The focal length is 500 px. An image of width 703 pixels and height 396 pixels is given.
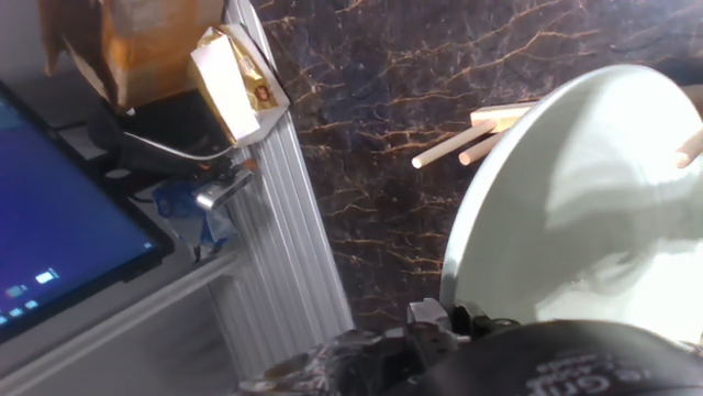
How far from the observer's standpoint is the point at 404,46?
0.465 m

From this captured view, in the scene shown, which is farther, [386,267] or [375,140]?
[386,267]

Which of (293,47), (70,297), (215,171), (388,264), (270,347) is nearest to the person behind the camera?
(70,297)

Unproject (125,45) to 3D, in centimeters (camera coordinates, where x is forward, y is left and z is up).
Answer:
(54.3, 25.3, 16.9)

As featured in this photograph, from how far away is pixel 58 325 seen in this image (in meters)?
0.653

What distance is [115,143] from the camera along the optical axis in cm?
59.9

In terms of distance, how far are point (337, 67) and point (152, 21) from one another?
8.33 inches

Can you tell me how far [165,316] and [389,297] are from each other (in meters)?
0.745

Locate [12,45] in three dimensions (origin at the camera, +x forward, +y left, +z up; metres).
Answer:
(0.810, 0.565, 0.254)

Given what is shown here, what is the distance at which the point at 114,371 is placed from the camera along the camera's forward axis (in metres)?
1.072

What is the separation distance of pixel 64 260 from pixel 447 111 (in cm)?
42.4

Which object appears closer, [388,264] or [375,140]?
[375,140]

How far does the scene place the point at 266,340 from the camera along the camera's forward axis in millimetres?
892

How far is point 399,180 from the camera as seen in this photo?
533 mm

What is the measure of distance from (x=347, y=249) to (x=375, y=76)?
0.233m

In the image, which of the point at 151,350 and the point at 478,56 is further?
the point at 151,350

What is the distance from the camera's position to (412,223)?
54.5 cm

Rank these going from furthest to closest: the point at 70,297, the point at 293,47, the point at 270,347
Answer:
the point at 270,347, the point at 293,47, the point at 70,297

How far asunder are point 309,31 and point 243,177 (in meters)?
0.225

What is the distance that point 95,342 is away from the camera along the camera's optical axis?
2.172 ft

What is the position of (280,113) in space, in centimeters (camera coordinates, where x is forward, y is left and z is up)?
(60.3, 9.5, 10.6)

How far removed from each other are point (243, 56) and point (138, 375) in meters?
0.840

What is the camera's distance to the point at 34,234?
1.793 feet
